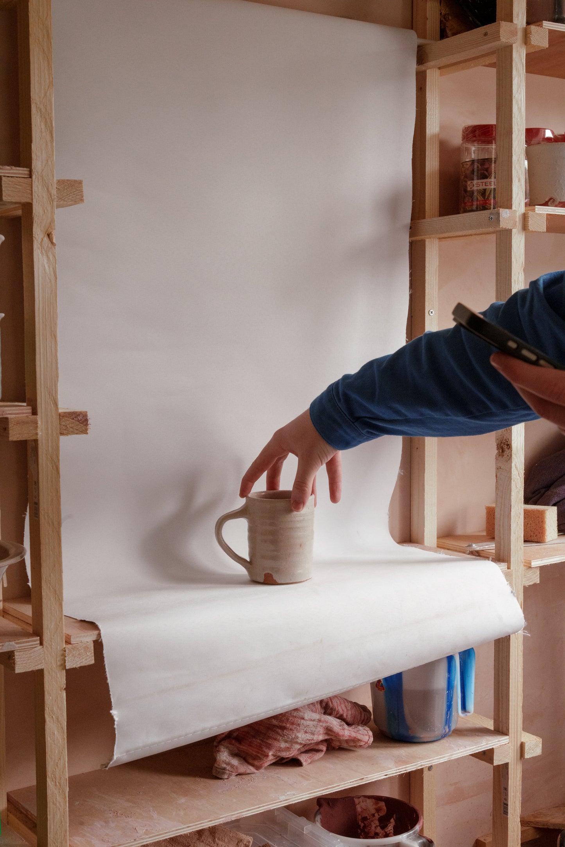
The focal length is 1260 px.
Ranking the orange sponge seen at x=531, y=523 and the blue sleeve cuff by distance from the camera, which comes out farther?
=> The orange sponge
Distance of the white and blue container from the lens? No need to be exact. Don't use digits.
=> Six feet
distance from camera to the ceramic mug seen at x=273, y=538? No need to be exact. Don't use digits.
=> Five feet
